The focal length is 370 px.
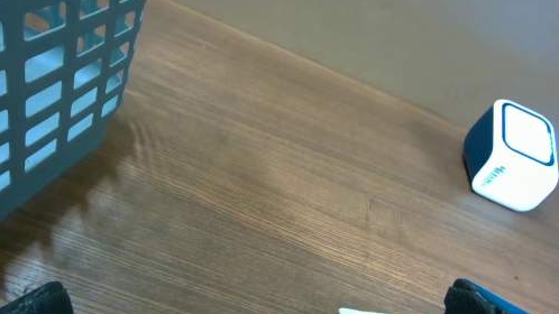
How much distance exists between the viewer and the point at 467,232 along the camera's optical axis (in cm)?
40.7

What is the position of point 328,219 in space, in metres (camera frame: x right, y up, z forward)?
(0.045, -0.059, 0.343)

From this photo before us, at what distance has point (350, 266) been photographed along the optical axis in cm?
31.0

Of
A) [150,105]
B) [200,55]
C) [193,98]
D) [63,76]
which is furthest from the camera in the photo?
[200,55]

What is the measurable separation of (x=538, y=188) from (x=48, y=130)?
1.692ft

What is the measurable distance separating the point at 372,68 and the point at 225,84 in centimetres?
26.5

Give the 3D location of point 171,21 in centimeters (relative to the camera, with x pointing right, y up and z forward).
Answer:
(-15.8, 19.6, 52.7)

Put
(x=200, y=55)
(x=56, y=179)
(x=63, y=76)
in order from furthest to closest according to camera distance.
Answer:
(x=200, y=55)
(x=56, y=179)
(x=63, y=76)

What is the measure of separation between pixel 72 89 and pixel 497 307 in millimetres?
224

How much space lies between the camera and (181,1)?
584mm

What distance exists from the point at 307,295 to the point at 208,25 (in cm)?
44.2

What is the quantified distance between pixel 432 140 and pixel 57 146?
484 mm

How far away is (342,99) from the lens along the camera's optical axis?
53.9 cm

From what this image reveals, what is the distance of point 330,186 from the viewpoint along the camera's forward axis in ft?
1.248

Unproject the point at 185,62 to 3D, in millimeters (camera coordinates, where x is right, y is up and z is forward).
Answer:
(-119, 119, 459)

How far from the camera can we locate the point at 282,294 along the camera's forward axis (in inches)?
10.46

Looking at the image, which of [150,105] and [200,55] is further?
[200,55]

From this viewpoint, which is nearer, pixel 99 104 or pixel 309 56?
pixel 99 104

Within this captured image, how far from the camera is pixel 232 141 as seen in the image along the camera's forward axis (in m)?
0.376

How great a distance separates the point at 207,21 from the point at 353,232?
0.407m

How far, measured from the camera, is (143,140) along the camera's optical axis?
330 millimetres

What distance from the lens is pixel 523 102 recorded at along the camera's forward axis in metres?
0.589
